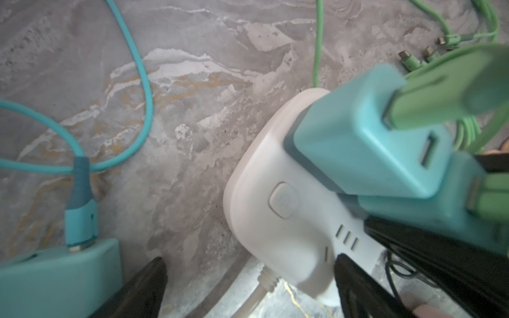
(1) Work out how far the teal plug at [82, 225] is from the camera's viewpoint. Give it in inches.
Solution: about 3.1 in
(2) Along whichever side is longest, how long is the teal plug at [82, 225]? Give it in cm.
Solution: about 3.8 cm
